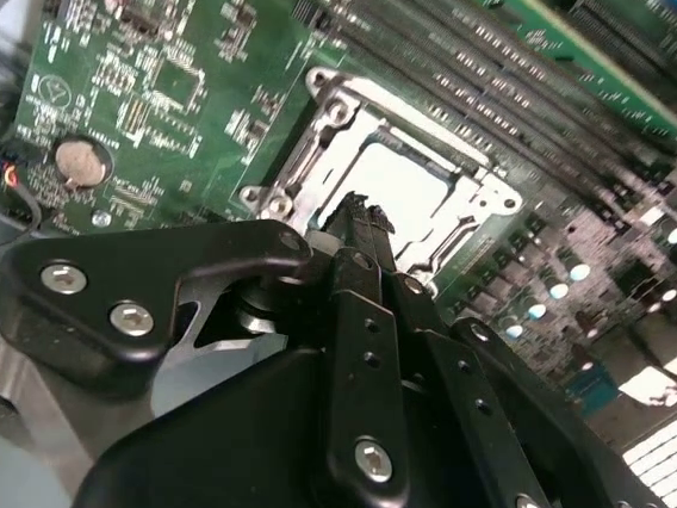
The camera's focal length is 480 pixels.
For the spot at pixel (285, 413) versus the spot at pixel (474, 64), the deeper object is the spot at pixel (474, 64).
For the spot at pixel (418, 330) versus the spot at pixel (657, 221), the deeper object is the spot at pixel (657, 221).
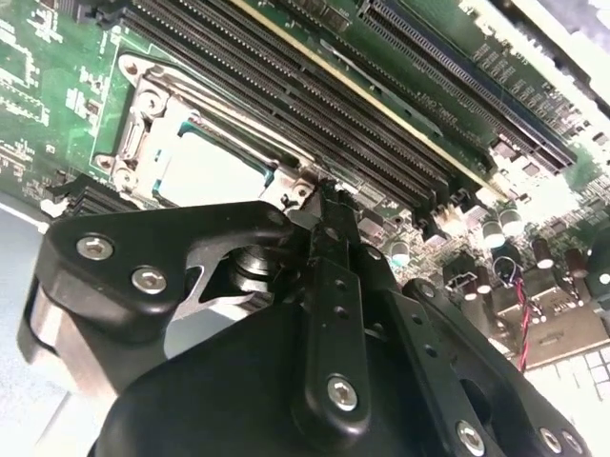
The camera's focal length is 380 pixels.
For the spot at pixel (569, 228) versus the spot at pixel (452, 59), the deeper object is the spot at pixel (569, 228).
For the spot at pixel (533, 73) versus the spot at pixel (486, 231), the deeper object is the spot at pixel (486, 231).
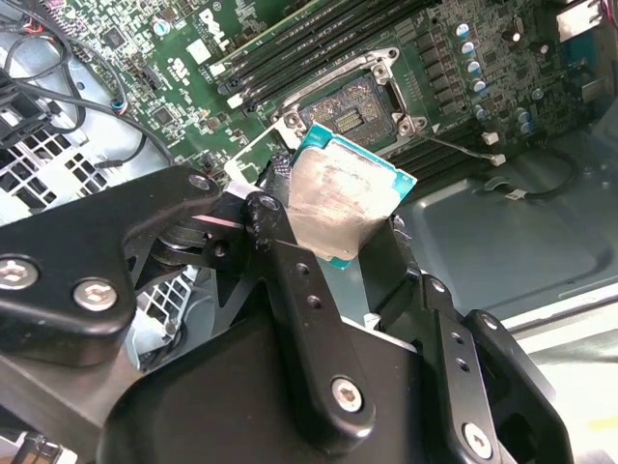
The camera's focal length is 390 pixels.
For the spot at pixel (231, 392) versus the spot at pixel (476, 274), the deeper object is the spot at pixel (476, 274).
